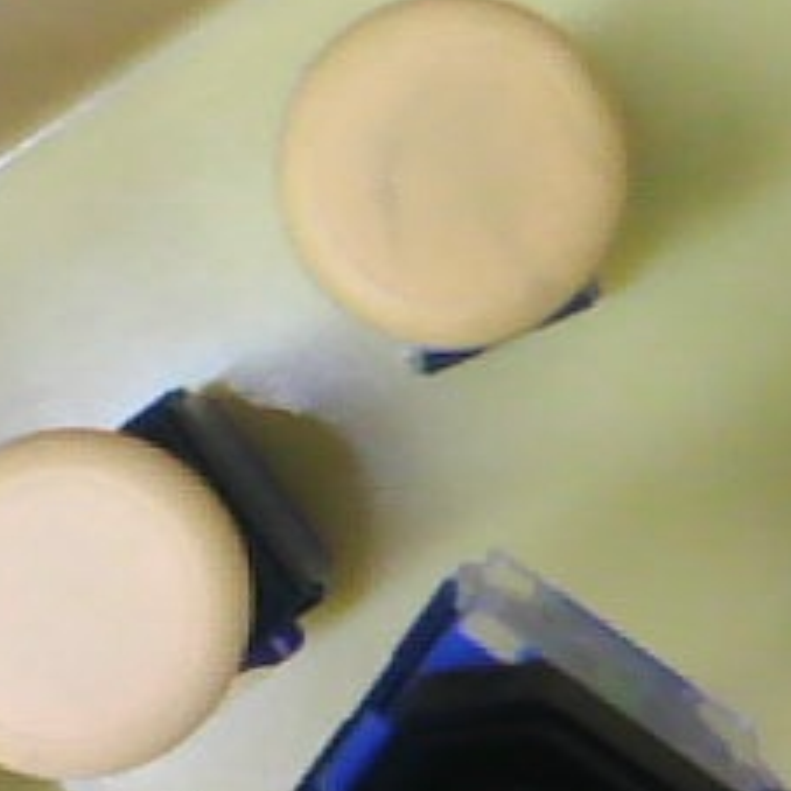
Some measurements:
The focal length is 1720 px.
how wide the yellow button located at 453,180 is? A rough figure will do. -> 4 centimetres
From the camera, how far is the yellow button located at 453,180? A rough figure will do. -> 19 centimetres
